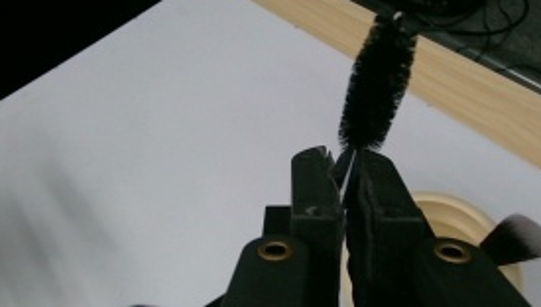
Work out which of the spot at pixel x=154, y=14 and the soft brush located at x=524, y=237 is closer to the camera.
soft brush located at x=524, y=237
Work out which of the spot at pixel x=132, y=144 and the spot at pixel x=427, y=12 is closer to the camera.
spot at pixel x=132, y=144
Work out which of the spot at pixel x=6, y=162 and the spot at pixel x=416, y=217 is closer to the camera.
spot at pixel x=416, y=217
Work out which of the spot at pixel x=461, y=185 and the spot at pixel x=528, y=2 is closer to the camera.
spot at pixel x=461, y=185
